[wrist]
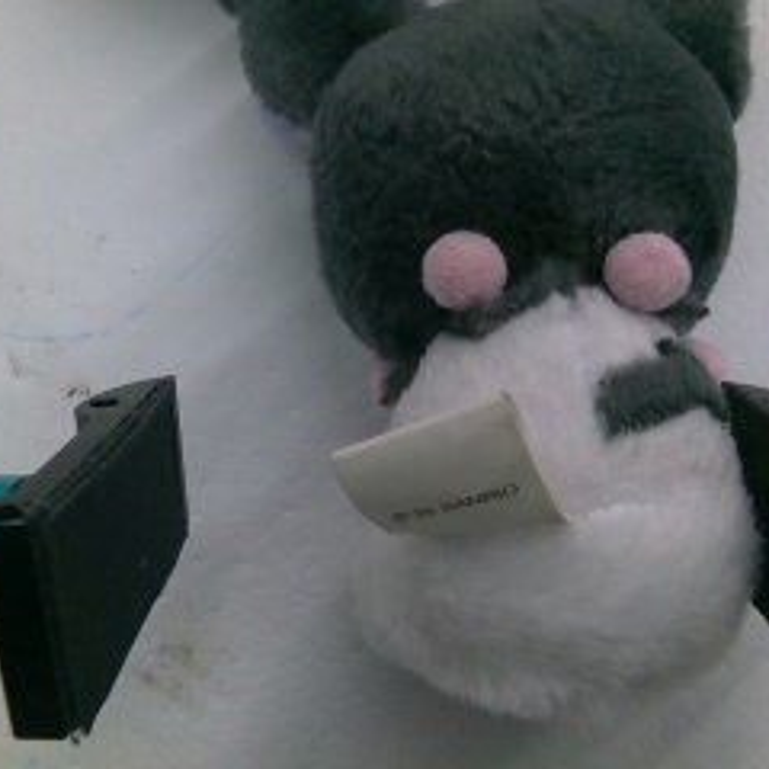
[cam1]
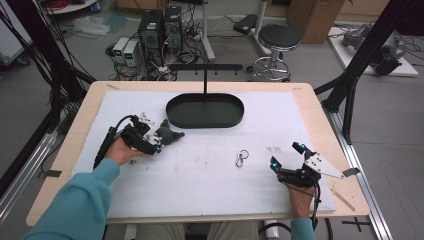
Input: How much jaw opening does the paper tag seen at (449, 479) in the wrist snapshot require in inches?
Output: 0.7 inches.
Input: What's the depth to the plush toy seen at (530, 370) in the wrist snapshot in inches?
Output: 3.1 inches.
